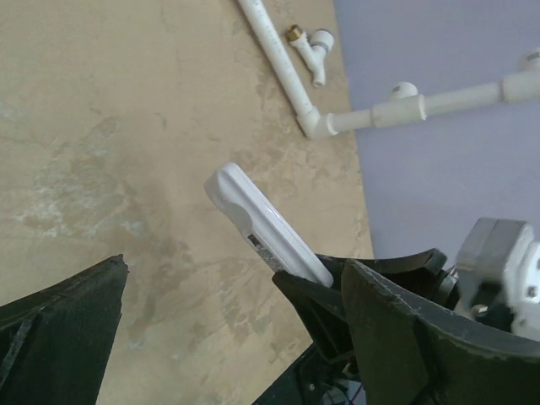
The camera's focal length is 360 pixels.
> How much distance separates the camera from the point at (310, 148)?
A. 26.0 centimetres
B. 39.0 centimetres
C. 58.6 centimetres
C
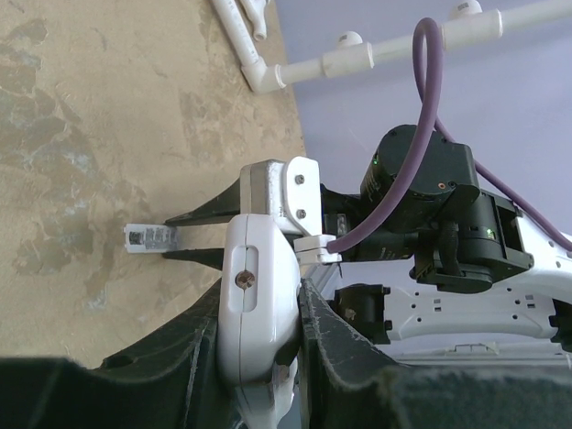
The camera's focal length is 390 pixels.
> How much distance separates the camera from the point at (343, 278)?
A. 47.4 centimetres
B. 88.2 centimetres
B
